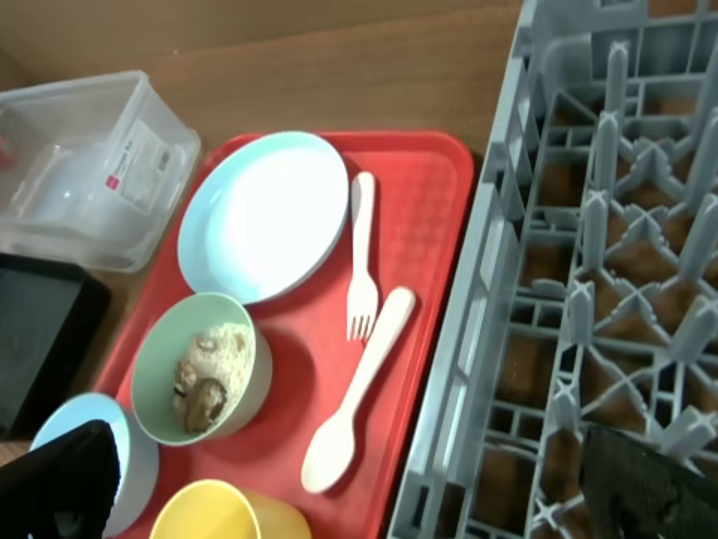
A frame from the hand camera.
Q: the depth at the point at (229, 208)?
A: Approximately 0.488 metres.
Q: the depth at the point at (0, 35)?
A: Approximately 0.769 metres.
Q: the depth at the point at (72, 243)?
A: Approximately 0.485 metres.
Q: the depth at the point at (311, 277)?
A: Approximately 0.416 metres.
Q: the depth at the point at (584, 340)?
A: Approximately 0.288 metres.
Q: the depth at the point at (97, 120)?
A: Approximately 0.588 metres.
